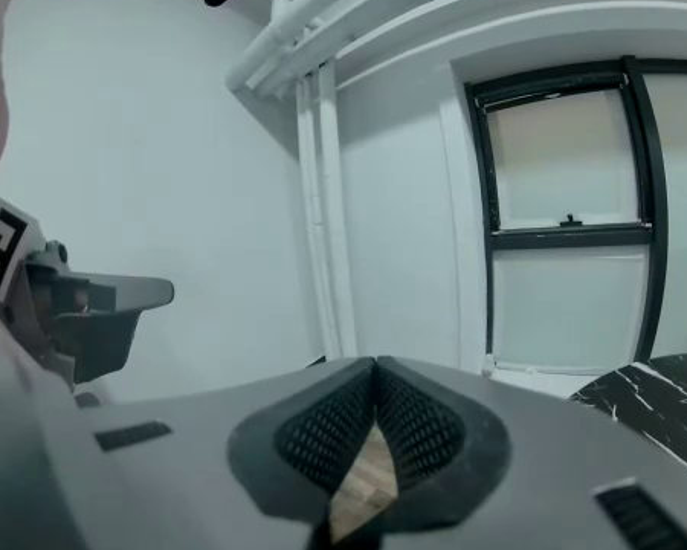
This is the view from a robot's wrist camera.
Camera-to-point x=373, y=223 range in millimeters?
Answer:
1250
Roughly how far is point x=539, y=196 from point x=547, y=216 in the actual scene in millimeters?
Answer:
114
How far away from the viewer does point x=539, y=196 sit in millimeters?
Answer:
906
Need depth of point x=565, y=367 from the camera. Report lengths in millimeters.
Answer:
965
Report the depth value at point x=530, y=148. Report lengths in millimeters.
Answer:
863
